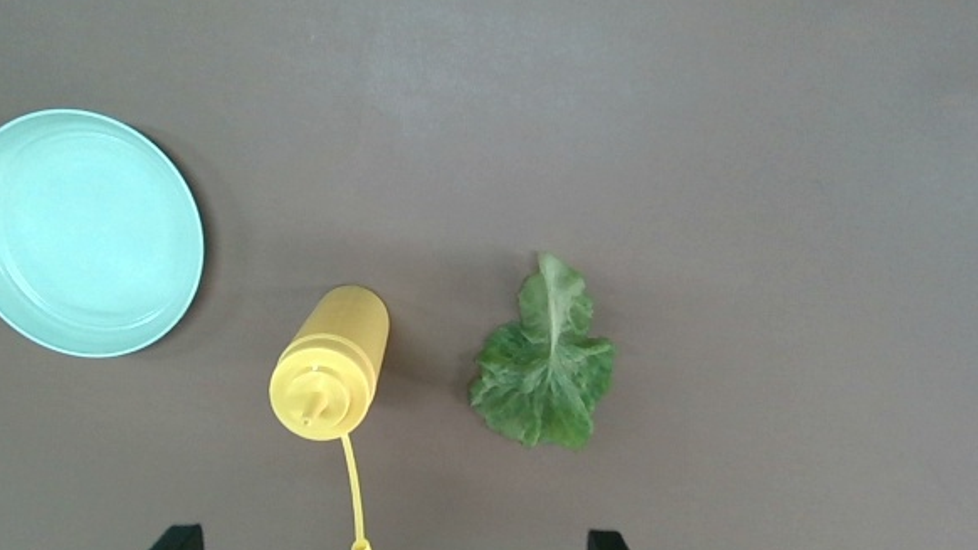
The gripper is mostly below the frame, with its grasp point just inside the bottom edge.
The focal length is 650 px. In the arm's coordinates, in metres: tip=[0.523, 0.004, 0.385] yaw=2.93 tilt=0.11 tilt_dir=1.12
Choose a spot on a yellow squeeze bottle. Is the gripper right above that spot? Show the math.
Yellow squeeze bottle: pixel (323, 387)
Going straight down, the gripper lands at: (438, 276)
Gap right in the picture ≈ -0.065 m
Gap up in the picture ≈ -0.036 m
Picture right, in the arm's axes = (cos(yaw), sin(yaw)) = (cos(2.93), sin(2.93)) = (-0.978, 0.210)
Picture up, in the arm's axes = (-sin(yaw), cos(yaw)) = (-0.210, -0.978)
Move = gap right × picture right + gap up × picture up = -0.065 × (-0.978, 0.210) + (-0.036) × (-0.210, -0.978) = (0.071, 0.022) m
New position = tip + move = (0.523, 0.004) + (0.071, 0.022) = (0.594, 0.026) m
Distance to move = √(0.071² + 0.022²) = 0.074 m
Lined up (within 0.02 m)? 0.074 ≥ 0.02, so no
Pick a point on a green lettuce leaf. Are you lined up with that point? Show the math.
Green lettuce leaf: pixel (543, 379)
Going straight down, the gripper lands at: (438, 276)
Gap right in the picture ≈ 0.087 m
Gap up in the picture ≈ -0.086 m
Picture right, in the arm's axes = (cos(yaw), sin(yaw)) = (cos(2.93), sin(2.93)) = (-0.978, 0.210)
Picture up, in the arm's axes = (-sin(yaw), cos(yaw)) = (-0.210, -0.978)
Move = gap right × picture right + gap up × picture up = 0.087 × (-0.978, 0.210) + (-0.086) × (-0.210, -0.978) = (-0.067, 0.102) m
New position = tip + move = (0.523, 0.004) + (-0.067, 0.102) = (0.456, 0.106) m
Distance to move = √((-0.067)² + 0.102²) = 0.122 m
Lined up (within 0.02 m)? 0.122 ≥ 0.02, so no
